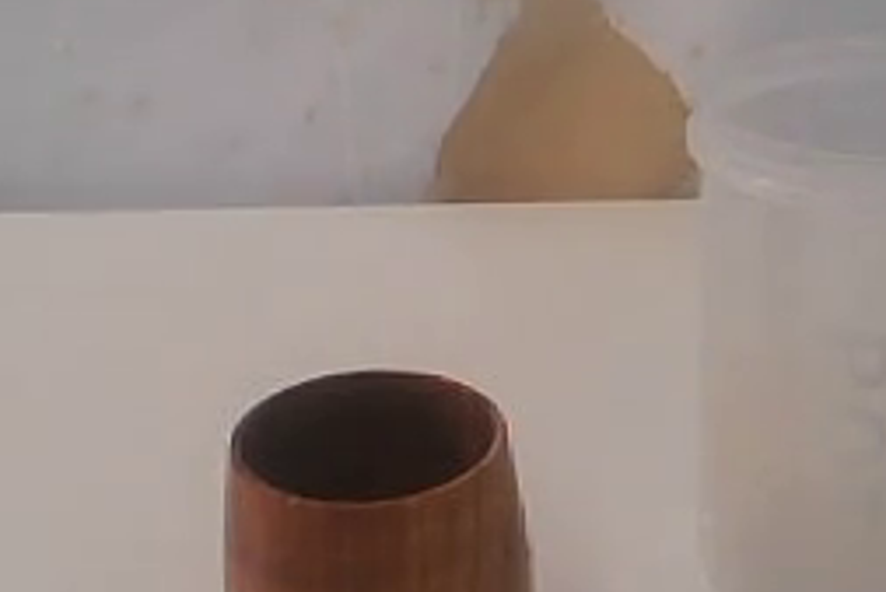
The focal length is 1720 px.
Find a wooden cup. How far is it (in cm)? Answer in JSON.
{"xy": [372, 537], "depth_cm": 36.7}
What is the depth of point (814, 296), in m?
0.391
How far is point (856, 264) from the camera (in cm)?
38.1
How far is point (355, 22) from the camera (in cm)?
75.0
